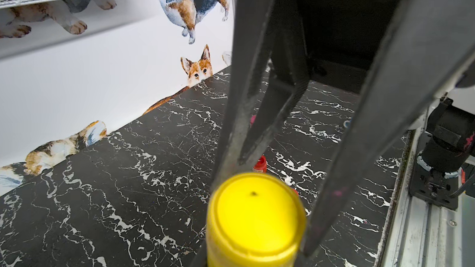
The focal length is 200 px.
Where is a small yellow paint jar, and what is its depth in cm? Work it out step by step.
Position in the image: (255, 219)
Edge pixels: (206, 229), (294, 257)
Apparent size = √((294 − 206)² + (257 − 229)²) = 92 px
True size ≈ 2.8 cm
Depth = focal length × true size / apparent size = 200 × 2.8 / 92 = 6.1 cm
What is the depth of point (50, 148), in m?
0.539
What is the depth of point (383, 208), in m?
0.377
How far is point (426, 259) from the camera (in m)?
0.312
